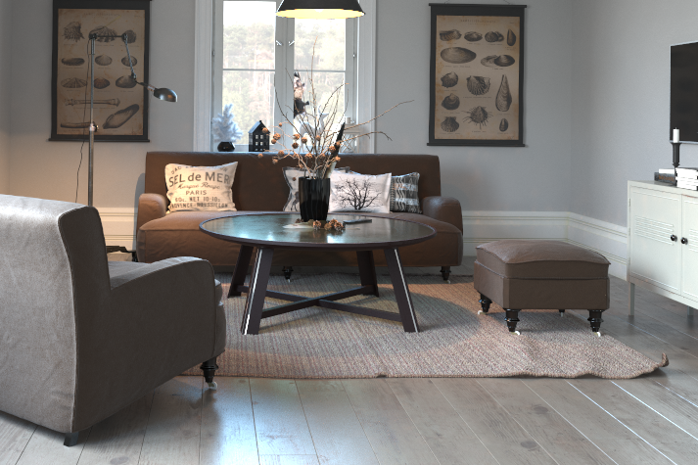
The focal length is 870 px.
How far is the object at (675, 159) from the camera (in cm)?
460.6
